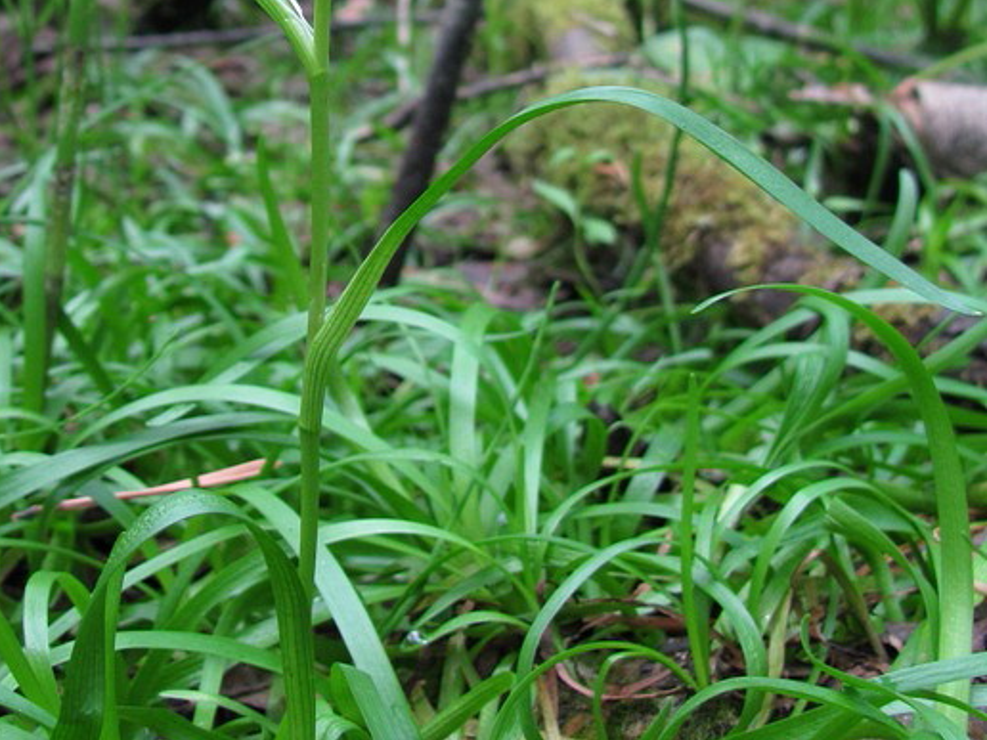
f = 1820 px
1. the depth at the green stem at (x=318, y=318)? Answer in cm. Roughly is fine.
43
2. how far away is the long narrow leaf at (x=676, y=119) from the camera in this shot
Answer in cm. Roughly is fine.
39
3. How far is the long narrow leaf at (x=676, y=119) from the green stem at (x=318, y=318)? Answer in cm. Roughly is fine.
10
